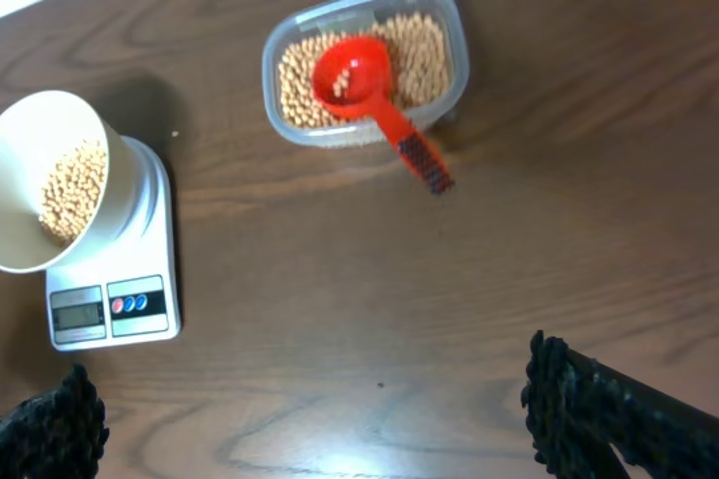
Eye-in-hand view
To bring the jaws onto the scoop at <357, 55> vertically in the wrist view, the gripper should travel 0.060 m up.
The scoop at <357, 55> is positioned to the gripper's right.
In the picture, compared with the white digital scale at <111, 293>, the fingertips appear lower.
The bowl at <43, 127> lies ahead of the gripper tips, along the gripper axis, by 0.361 m.
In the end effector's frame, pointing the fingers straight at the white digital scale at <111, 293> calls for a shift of 0.191 m left and 0.161 m down.
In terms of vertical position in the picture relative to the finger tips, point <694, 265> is further up.
